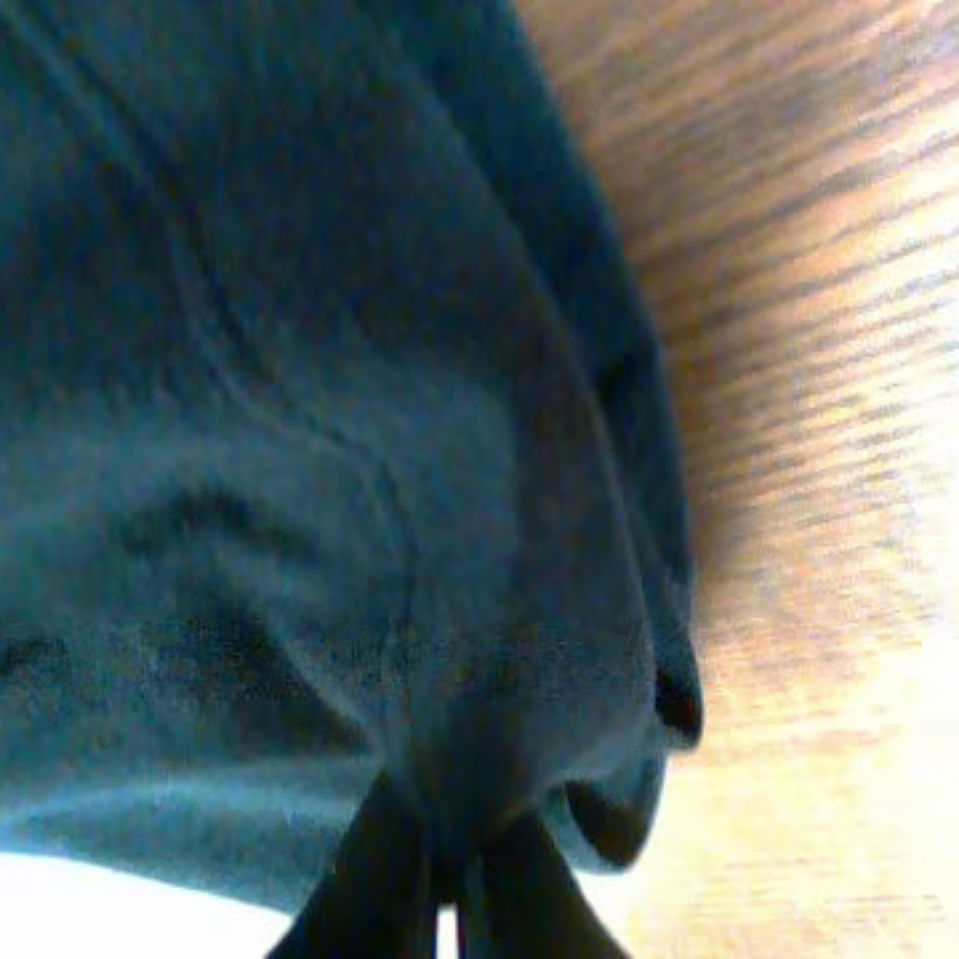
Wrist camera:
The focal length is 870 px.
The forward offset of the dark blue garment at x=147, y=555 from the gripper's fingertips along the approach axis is 2.3 cm.
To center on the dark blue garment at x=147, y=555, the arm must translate left.
